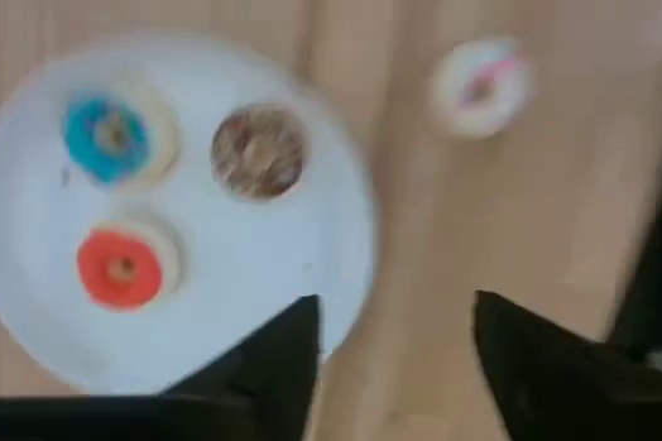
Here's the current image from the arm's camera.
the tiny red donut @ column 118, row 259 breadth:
4.0 cm
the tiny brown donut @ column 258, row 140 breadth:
4.8 cm
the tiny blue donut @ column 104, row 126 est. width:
3.7 cm
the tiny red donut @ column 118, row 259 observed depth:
20.6 cm
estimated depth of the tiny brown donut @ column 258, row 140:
20.5 cm
